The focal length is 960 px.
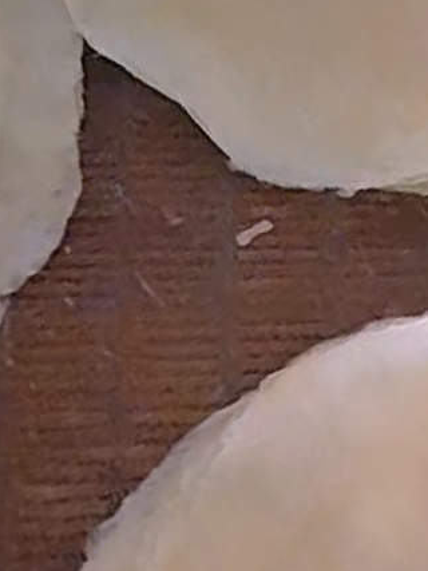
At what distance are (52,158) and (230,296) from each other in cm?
10.6

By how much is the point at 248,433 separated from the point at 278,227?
10.1 centimetres

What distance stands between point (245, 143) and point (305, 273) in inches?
2.69

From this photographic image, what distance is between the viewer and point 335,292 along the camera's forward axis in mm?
452

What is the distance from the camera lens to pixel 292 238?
0.459 m

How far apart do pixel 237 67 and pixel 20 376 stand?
176 millimetres

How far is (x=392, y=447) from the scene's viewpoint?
0.412 m

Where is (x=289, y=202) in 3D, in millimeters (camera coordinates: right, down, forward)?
(36, -40, 463)

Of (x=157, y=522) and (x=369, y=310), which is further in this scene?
(x=369, y=310)

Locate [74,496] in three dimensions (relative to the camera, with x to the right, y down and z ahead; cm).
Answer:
(-5.7, 8.7, 42.6)

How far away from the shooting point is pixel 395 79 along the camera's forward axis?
453mm

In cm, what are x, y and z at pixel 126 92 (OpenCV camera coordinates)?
(-4.3, -9.5, 47.2)

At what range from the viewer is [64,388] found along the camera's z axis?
0.439 meters

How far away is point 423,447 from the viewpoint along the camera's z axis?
41.2 cm

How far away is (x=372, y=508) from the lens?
40.6cm

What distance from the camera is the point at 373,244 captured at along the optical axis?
1.502 feet

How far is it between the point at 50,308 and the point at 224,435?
0.098 m

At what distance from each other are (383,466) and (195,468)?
0.078 m

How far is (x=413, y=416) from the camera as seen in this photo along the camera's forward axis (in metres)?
0.415
